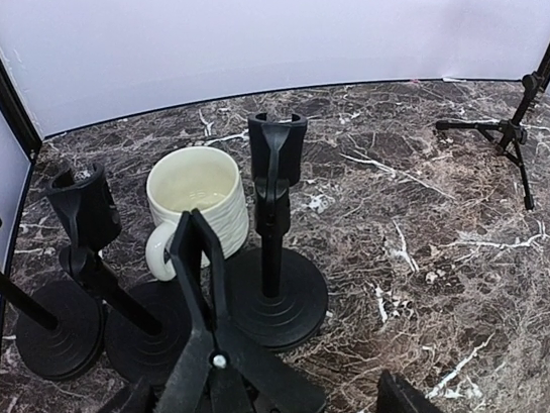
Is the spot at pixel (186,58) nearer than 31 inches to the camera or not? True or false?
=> true
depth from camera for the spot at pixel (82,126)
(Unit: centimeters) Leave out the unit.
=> 54.0
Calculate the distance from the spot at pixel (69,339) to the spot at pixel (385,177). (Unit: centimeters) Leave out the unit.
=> 42.0
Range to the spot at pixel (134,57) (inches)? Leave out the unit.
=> 18.7
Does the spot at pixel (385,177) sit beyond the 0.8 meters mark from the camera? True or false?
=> false
